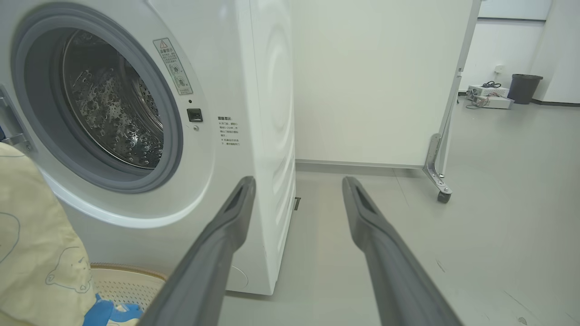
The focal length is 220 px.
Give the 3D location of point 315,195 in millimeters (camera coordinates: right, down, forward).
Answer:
(122, 69, 945)

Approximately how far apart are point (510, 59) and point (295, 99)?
3.700 meters

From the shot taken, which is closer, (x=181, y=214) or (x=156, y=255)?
(x=181, y=214)

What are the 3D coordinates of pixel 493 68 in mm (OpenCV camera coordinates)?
(2804, -1503, 2860)

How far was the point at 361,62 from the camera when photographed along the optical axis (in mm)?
820

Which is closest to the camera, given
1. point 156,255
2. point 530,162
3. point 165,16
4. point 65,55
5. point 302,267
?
point 165,16

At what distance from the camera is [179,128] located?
0.360 metres

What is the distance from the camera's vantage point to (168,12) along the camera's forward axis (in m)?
0.266

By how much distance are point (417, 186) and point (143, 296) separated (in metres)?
1.058

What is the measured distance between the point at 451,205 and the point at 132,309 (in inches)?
42.46

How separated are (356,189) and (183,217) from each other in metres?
0.400

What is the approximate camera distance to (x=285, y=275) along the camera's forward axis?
611mm

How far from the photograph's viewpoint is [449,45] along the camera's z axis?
0.750 meters

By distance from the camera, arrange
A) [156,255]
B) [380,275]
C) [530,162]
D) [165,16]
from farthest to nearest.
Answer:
[530,162] → [156,255] → [165,16] → [380,275]

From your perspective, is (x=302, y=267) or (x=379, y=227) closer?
(x=379, y=227)

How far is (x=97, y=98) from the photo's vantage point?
0.484 meters

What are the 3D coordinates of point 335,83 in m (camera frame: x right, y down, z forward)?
(0.191, -0.378, 0.869)

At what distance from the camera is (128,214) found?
0.473 metres

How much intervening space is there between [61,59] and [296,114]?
724 millimetres

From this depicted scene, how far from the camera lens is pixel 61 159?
1.443 ft

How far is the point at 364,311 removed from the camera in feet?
1.684

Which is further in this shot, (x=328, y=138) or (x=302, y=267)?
(x=328, y=138)

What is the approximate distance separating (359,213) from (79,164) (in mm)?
583
